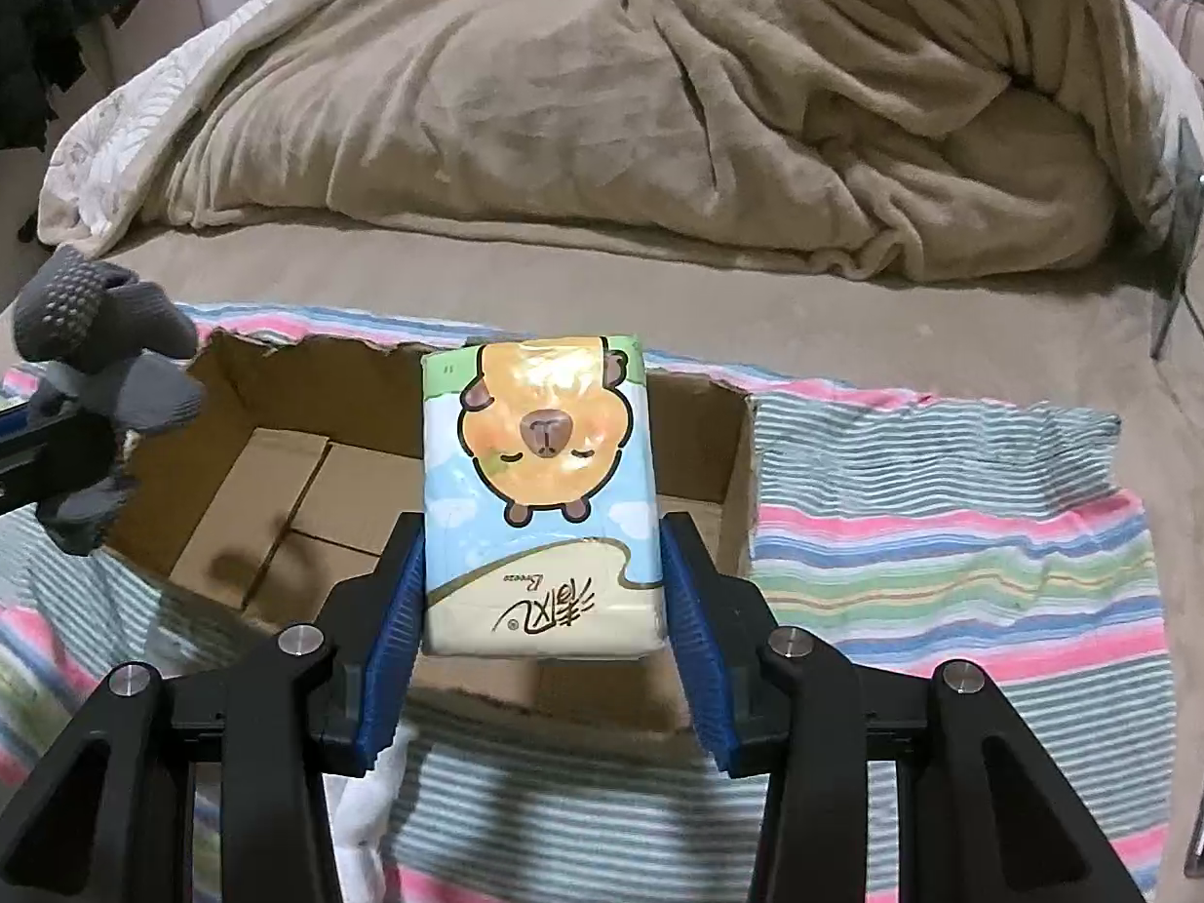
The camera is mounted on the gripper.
Question: depth from camera for the brown cardboard box at column 279, row 494
a) 41in
b) 21in
c) 11in
Answer: c

Question: Guess how far the heaped beige plush blanket at column 842, row 41 is from the lens.
a) 5in
b) 8in
c) 22in
d) 13in
Answer: d

Question: From this vantage point, how far off is the cartoon bear at column 544, row 411?
a) 8in
b) 16in
c) 5in
Answer: c

Question: Would the cartoon bear at column 544, row 411 go between two walls 2in apart?
a) No
b) Yes
Answer: b

